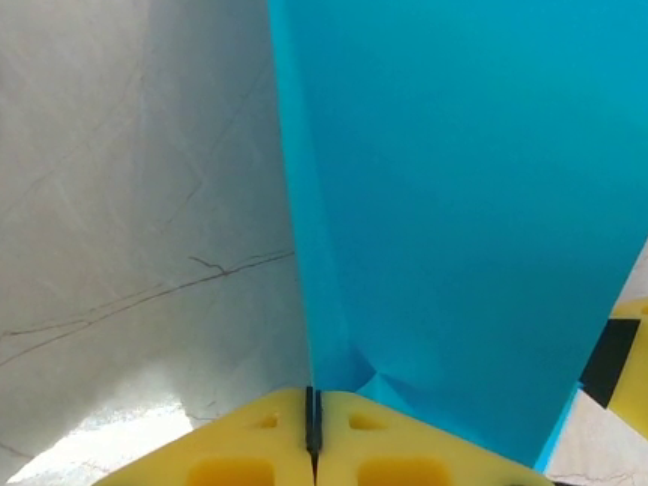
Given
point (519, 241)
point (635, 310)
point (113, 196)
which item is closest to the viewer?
point (113, 196)

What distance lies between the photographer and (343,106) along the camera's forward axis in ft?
0.366

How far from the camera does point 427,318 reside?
12.1 centimetres

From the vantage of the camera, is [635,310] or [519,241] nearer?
[519,241]

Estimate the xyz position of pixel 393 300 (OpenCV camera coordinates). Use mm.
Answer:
(14, 11, 121)

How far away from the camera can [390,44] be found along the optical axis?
0.356 feet

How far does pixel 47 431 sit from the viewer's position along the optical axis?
0.318 feet

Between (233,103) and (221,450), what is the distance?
0.060 m

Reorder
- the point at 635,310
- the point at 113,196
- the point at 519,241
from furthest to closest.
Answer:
the point at 635,310 → the point at 519,241 → the point at 113,196

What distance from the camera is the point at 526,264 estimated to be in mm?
120

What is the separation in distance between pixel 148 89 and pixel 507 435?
0.102 m

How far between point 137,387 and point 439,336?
0.059m

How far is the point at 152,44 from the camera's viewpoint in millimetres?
94

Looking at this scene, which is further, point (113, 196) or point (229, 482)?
point (113, 196)

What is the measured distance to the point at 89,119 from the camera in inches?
3.59

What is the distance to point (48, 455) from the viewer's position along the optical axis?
0.321 ft

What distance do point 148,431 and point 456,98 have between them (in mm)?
84

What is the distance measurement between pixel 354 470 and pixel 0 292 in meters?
0.059

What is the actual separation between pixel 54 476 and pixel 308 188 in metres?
0.067

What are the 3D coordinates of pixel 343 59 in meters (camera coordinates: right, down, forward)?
(0.004, -0.035, 0.109)

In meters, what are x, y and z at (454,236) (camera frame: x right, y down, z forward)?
(0.026, -0.001, 0.117)

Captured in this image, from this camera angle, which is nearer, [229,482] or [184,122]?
[229,482]

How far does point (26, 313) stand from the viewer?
91 mm
